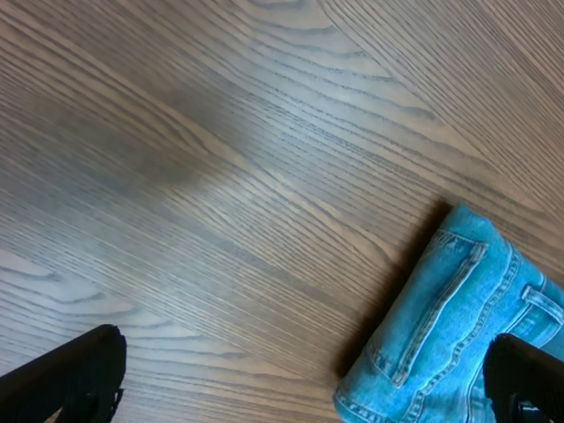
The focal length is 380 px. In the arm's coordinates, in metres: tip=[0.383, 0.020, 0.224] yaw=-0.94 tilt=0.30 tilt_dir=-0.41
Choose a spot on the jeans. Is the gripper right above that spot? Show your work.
Jeans: at (477, 294)
Where the gripper would land: (233, 169)
Error right in the picture: about 0.205 m
Error up in the picture: about -0.110 m
Picture right, in the arm's axes = (cos(yaw), sin(yaw)) = (cos(-0.94), sin(-0.94)) = (0.590, -0.808)
Picture up, in the arm's axes = (-sin(yaw), cos(yaw)) = (0.808, 0.590)
Move = error right * picture right + error up * picture up = 0.205 * (0.590, -0.808) + (-0.110) * (0.808, 0.590) = (0.032, -0.231) m
Goal = tip + move = (0.383, 0.020) + (0.032, -0.231) = (0.415, -0.211) m
Distance to move = sqrt(0.032^2 + (-0.231)^2) = 0.233 m
Lined up (within 0.02 m)? 0.233 >= 0.02, so no
